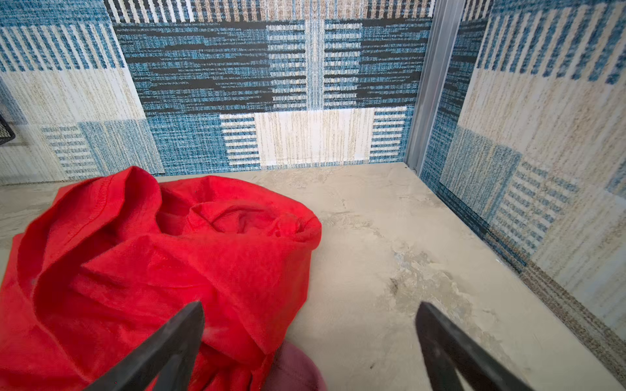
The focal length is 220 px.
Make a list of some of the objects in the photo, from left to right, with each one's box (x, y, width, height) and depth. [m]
- red cloth: [0, 167, 321, 224]; 0.143 m
- dark pink object: [263, 341, 64, 50]; 0.174 m

